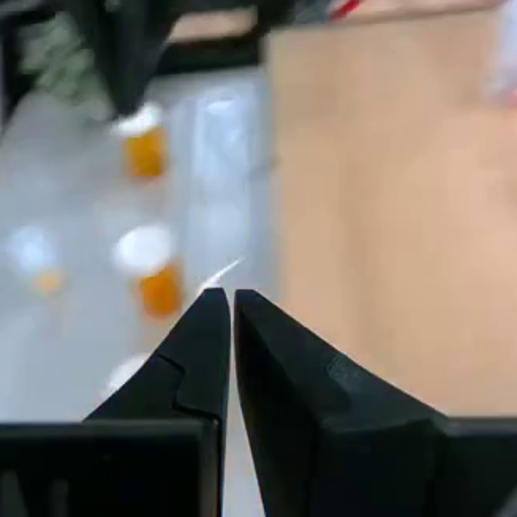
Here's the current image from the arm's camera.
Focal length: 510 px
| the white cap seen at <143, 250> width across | 48 millimeters |
